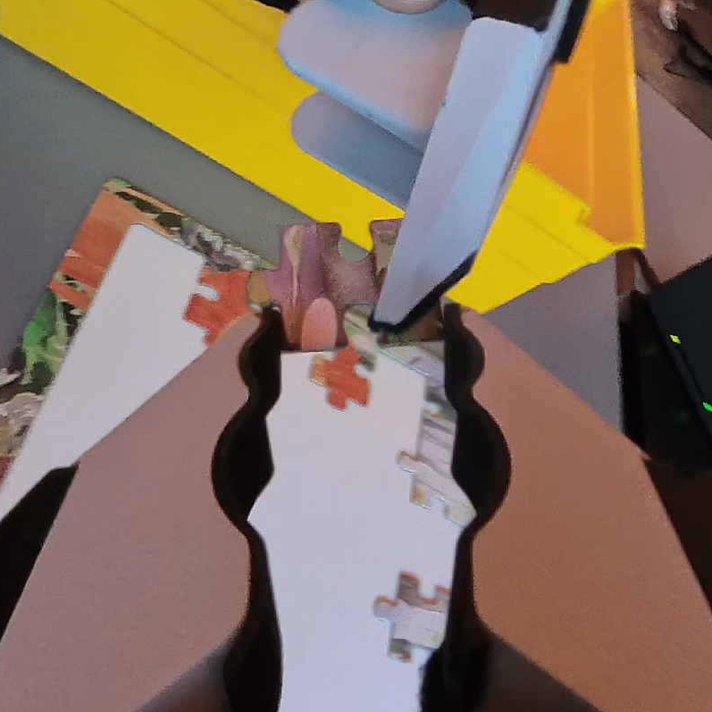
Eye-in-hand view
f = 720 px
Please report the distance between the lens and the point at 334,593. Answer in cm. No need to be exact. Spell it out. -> Twenty-eight centimetres.
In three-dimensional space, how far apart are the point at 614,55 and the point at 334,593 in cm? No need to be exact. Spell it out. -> Thirty-three centimetres.
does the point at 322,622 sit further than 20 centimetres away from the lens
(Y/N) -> Y.
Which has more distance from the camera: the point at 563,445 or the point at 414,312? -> The point at 414,312.
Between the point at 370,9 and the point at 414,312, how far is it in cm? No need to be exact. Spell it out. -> Seven centimetres.
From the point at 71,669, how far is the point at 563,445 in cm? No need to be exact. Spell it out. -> Six centimetres.
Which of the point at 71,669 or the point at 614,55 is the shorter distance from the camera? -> The point at 71,669.
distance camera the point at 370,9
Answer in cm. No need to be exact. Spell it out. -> Seventeen centimetres.
